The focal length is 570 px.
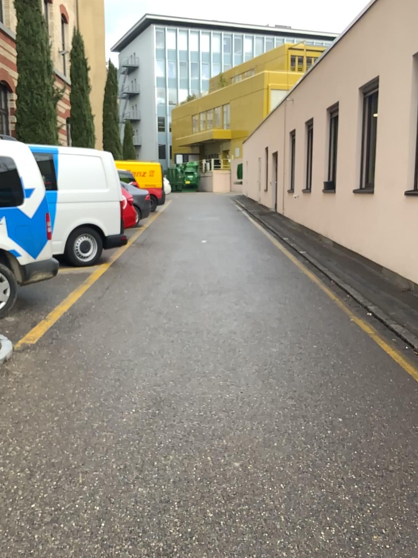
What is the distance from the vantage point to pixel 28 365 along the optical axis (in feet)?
14.6

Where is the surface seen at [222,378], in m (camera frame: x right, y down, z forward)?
(0.10, 0.74, 4.23)

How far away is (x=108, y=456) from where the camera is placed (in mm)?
3083

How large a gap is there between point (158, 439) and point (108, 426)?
1.16 feet

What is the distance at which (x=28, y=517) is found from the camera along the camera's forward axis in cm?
252

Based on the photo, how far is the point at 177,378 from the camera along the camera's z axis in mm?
4227

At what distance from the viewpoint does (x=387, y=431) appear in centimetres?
349

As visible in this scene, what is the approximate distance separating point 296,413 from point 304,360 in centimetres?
97

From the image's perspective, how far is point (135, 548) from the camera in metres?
2.35

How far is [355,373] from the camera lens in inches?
173

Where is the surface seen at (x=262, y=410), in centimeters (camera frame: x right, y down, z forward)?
(35, 86, 370)

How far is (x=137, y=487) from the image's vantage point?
2787 millimetres

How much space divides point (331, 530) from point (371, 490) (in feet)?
1.38

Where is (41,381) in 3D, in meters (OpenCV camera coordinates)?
(-1.22, 0.75, 4.13)

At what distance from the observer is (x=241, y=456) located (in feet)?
10.3
